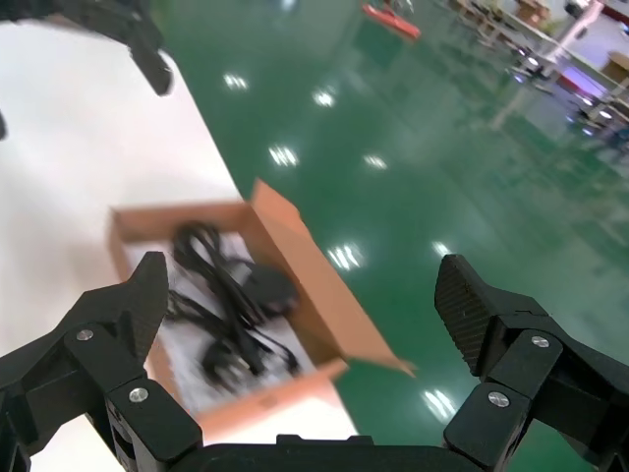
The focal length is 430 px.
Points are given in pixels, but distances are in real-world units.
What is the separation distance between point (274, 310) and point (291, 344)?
0.042m

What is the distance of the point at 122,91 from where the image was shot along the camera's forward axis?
660 millimetres

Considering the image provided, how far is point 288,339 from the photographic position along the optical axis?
470 mm

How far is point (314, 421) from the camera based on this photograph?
42.4 centimetres

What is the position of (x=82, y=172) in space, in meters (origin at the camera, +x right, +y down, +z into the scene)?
(-0.292, -0.080, 0.516)

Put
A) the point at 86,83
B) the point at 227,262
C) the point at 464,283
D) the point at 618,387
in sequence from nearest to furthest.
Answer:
the point at 618,387 < the point at 464,283 < the point at 227,262 < the point at 86,83

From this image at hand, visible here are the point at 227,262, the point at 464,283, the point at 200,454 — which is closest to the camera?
the point at 200,454

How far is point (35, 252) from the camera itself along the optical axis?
0.419 meters

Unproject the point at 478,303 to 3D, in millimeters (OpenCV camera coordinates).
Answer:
(47, 19, 127)

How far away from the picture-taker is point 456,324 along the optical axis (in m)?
0.142

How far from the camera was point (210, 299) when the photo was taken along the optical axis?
461 millimetres

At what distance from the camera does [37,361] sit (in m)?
0.088

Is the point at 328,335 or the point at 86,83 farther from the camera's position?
the point at 86,83

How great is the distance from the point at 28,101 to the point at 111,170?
0.168 m

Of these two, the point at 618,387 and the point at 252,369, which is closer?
the point at 618,387

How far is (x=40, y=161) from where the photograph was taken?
500 mm

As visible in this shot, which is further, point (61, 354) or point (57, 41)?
point (57, 41)

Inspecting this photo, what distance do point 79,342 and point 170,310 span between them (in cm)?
35.9

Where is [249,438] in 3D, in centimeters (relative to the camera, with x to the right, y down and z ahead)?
(-6.0, 18.5, 38.5)

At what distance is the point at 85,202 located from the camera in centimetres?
48.7

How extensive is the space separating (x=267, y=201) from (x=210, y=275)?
14.4 centimetres

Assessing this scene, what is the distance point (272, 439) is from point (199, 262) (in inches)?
8.03

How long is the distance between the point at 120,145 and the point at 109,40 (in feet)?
0.978
